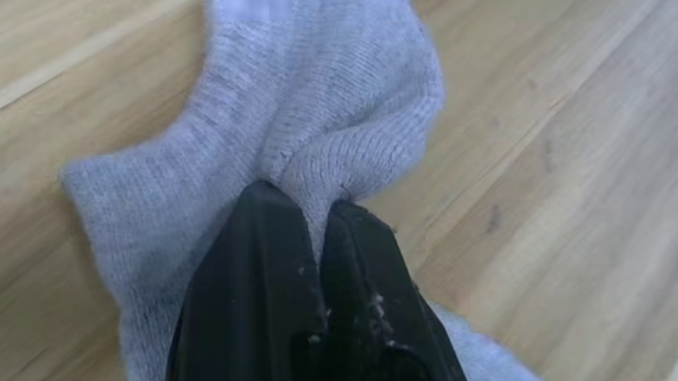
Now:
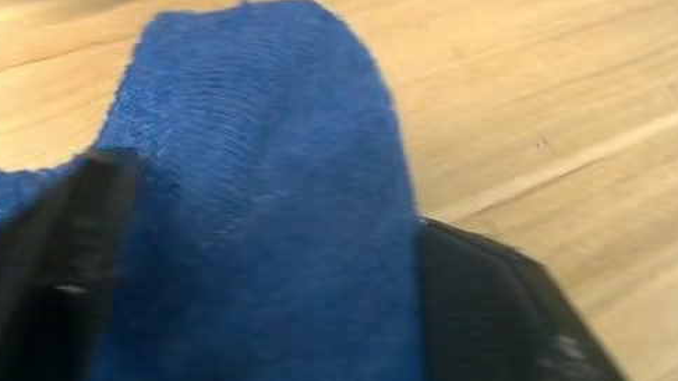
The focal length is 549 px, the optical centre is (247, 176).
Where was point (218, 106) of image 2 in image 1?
moved
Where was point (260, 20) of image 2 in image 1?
moved
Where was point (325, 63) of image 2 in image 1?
moved
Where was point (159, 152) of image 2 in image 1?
moved
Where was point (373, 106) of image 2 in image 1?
moved
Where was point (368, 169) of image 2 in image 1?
moved
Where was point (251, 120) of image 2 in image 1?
moved
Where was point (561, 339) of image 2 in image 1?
on the gripper
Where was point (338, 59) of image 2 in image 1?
moved
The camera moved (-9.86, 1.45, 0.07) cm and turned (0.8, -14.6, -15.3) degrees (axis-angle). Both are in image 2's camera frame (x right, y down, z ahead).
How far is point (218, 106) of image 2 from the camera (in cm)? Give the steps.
Same point in image 1: it moved, so can't triangulate
Depth ≈ 9.9 cm
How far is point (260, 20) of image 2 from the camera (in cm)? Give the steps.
Same point in image 1: it moved, so can't triangulate
Depth ≈ 11.0 cm
